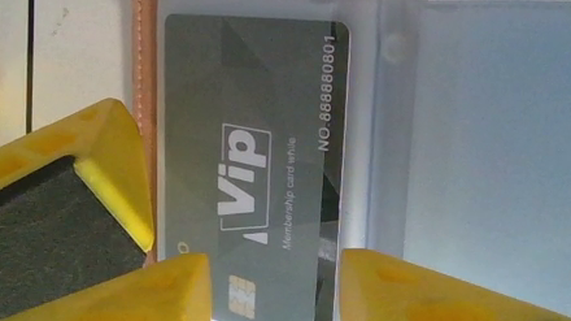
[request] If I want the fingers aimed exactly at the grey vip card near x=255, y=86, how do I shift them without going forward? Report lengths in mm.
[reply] Left 4 mm, then up 16 mm.
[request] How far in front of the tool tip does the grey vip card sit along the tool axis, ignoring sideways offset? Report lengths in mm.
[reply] 47 mm.
